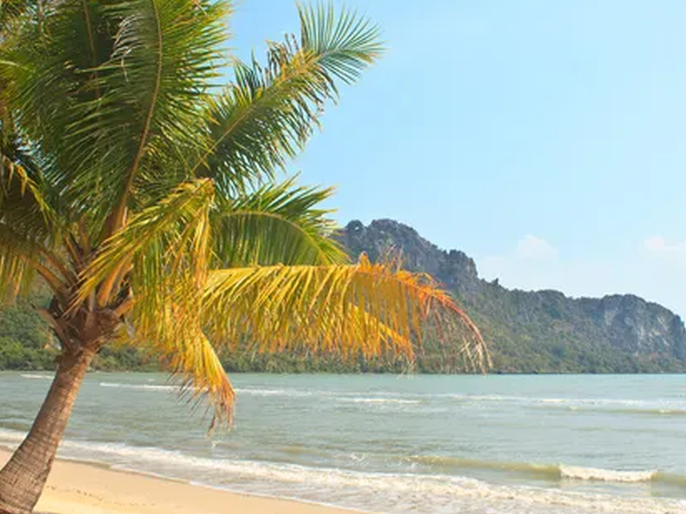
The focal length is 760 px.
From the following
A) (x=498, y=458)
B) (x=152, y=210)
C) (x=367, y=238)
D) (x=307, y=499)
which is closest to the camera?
(x=152, y=210)

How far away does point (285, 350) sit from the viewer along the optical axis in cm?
575

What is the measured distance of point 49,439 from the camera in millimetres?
5755

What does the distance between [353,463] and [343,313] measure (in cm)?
1313

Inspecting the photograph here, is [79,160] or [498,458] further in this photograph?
[498,458]

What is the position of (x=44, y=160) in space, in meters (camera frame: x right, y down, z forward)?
(-2.24, -0.73, 5.81)

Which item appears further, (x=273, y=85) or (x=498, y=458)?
(x=498, y=458)

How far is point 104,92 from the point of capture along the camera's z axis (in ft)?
18.1

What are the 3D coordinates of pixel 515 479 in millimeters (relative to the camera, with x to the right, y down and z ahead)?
(3487, 4514, 15175)

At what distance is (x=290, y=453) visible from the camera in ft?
61.2

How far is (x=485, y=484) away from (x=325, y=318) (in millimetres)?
10511

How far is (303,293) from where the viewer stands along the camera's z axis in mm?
4574

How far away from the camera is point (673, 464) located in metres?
17.9

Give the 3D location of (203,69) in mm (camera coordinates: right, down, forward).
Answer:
(-955, -1295, 5277)

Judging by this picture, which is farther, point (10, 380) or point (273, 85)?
point (10, 380)

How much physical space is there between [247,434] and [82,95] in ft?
60.0

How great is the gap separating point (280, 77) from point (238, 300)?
6.41ft

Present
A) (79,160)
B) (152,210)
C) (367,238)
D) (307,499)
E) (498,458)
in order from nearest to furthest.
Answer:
1. (152,210)
2. (79,160)
3. (307,499)
4. (498,458)
5. (367,238)

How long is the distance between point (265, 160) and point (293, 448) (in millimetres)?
14594

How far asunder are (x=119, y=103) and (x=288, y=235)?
5.21ft

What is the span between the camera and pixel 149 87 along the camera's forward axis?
5.17 m

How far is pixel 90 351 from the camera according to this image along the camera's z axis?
565 centimetres

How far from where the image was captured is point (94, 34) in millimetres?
5484
